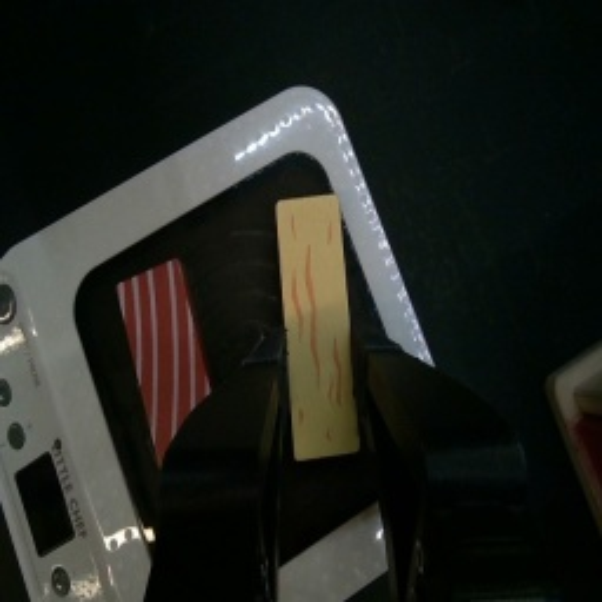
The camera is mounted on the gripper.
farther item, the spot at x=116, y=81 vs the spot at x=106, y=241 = The spot at x=116, y=81
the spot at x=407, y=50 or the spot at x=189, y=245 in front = The spot at x=189, y=245
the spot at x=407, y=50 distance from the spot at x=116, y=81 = 14.7 centimetres
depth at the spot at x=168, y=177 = 15.8 centimetres
